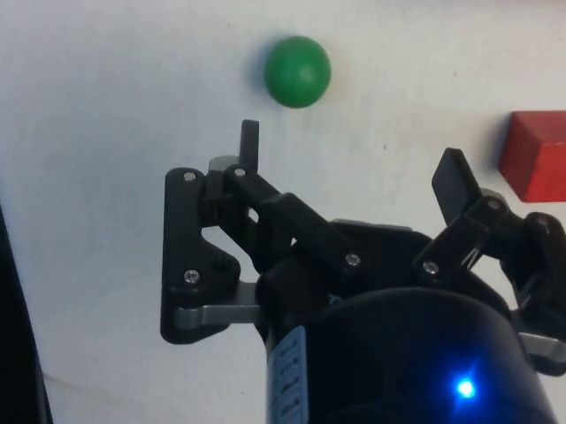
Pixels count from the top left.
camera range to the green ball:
33 centimetres
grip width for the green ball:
4 centimetres
